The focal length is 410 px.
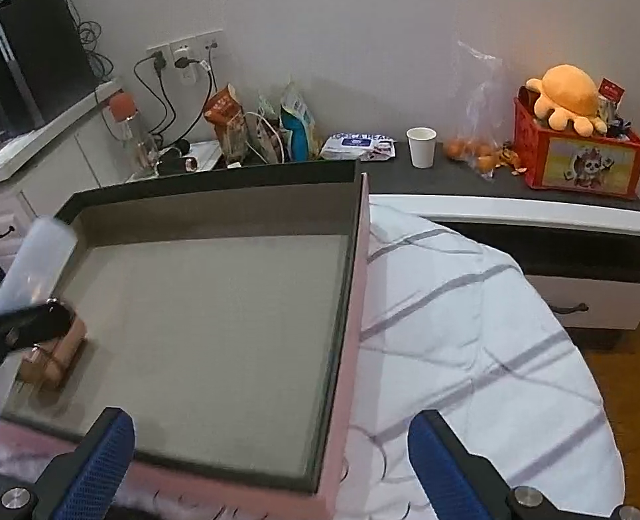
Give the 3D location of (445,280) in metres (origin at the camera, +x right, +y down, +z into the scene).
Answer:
(0.086, 0.013, 0.272)

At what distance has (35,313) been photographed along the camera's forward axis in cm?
14.5

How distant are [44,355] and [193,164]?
0.924m

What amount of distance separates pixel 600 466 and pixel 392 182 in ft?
2.803

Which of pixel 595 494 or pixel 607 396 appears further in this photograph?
pixel 607 396

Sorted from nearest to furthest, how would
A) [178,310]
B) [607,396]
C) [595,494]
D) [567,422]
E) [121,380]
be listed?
[595,494]
[567,422]
[121,380]
[178,310]
[607,396]

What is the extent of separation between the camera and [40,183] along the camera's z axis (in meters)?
0.813

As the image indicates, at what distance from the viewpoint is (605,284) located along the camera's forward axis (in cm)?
83.6

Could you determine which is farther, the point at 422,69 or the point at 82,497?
the point at 422,69

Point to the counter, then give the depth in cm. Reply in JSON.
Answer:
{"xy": [475, 384], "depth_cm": 21.1}

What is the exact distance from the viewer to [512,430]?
18.6 centimetres

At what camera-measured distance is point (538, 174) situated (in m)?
0.869

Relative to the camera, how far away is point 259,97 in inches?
42.95

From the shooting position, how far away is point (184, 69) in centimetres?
104.7

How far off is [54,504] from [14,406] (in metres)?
0.254

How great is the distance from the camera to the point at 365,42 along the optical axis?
94.5cm

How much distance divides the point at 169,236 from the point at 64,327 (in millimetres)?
197

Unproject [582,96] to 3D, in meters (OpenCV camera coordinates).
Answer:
(0.598, -0.381, 0.731)
